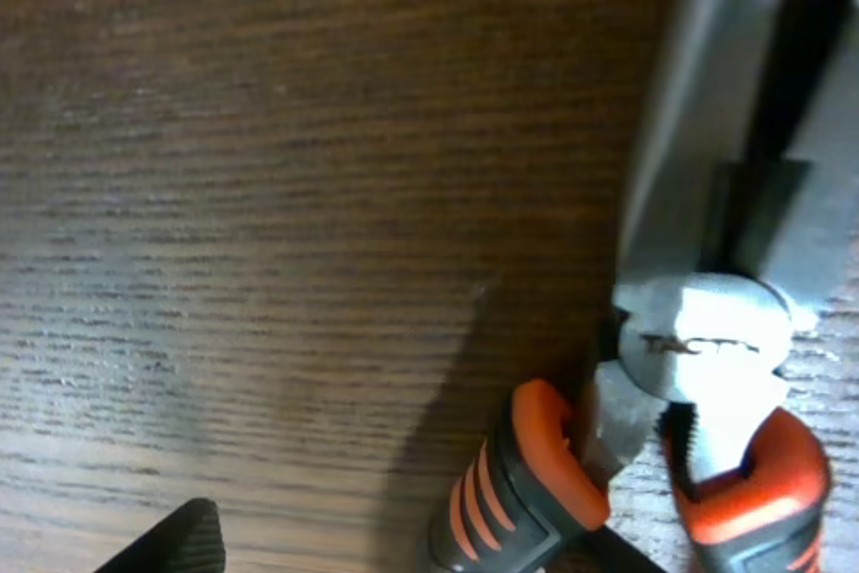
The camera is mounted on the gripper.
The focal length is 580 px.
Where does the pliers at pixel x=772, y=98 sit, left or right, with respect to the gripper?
right
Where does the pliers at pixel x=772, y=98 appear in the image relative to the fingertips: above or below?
above
